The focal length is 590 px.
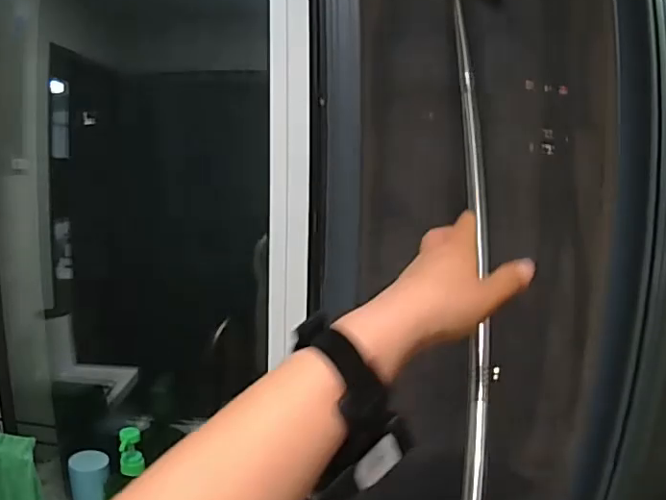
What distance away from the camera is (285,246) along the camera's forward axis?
78.5 centimetres

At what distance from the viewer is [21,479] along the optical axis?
2.247ft

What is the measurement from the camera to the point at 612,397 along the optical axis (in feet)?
2.63

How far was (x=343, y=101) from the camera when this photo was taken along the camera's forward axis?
835mm

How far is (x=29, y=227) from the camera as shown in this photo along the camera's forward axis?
3.551 feet

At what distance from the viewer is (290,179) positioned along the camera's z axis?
77.4 centimetres

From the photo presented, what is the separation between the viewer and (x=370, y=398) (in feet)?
1.02

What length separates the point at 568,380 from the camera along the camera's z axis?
917 millimetres

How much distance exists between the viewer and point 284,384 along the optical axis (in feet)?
0.96

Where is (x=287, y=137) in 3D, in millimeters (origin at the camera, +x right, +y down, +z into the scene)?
(-57, -148, 767)
